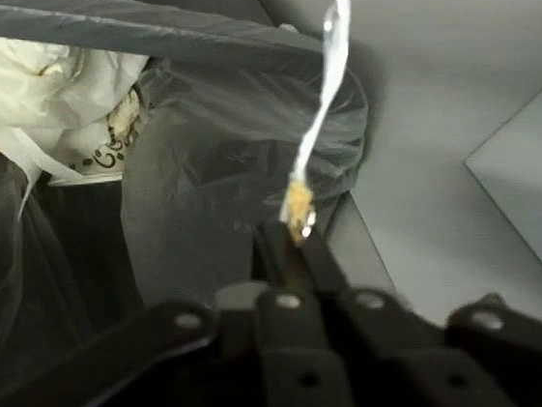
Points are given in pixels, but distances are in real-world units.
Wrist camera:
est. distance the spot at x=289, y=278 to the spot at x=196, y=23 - 23.4 centimeters
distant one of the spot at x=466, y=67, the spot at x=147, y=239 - the spot at x=147, y=239
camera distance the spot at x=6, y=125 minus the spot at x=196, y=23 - 15.1 centimeters
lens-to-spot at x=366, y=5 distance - 47.1 centimeters
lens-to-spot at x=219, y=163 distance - 45.0 centimeters
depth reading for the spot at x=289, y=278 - 14.1 centimeters
